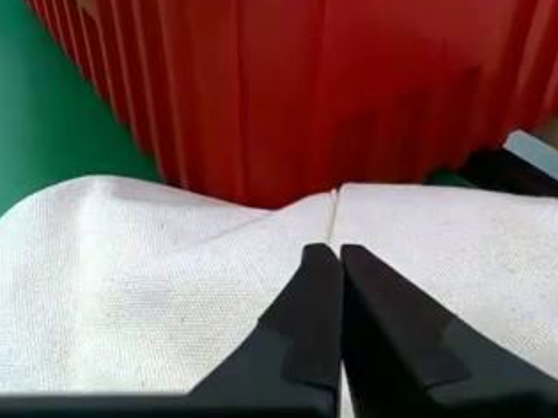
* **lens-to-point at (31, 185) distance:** 30.0 centimeters.
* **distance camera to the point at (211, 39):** 20.1 centimeters.
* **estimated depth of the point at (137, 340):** 18.9 centimeters.
